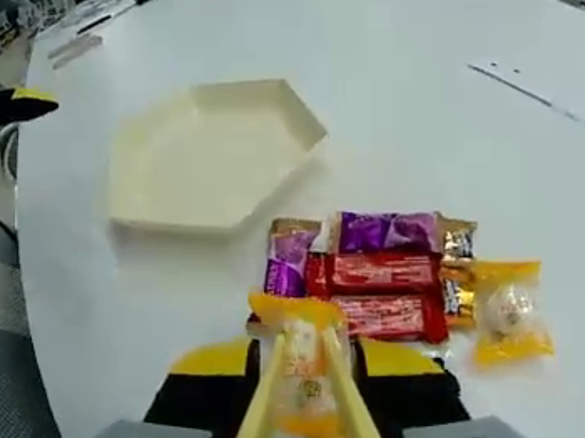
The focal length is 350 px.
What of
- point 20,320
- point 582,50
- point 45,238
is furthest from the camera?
point 582,50

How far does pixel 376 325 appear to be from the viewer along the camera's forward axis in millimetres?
200

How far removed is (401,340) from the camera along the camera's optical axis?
0.650ft

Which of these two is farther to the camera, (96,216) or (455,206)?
(96,216)

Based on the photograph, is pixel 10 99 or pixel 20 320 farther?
pixel 20 320

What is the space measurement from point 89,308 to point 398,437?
266 mm

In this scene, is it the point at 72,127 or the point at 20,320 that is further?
the point at 72,127

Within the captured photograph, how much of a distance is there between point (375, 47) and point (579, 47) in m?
0.40

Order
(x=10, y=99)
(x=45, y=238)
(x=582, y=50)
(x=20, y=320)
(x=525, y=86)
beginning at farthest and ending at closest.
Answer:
1. (x=582, y=50)
2. (x=525, y=86)
3. (x=45, y=238)
4. (x=20, y=320)
5. (x=10, y=99)

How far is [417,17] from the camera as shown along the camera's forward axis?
0.51 metres

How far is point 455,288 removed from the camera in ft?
0.68

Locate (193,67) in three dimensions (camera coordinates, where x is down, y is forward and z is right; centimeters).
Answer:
(-22.6, 48.5, -15.4)

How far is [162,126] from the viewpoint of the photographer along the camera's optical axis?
0.36m

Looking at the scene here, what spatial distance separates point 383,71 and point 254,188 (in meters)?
0.24

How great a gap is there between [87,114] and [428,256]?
49.8 cm

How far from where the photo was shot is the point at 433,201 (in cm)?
26.7

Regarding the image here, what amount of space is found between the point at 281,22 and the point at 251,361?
60.6cm

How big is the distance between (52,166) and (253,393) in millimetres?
445

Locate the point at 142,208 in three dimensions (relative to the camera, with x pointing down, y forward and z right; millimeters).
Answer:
(-8, 298, -135)

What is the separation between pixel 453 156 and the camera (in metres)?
0.29

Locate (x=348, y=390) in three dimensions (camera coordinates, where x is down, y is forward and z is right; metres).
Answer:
(0.044, 0.081, 0.014)

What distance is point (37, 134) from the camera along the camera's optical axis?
453 mm

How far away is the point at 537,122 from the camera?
1.007 ft
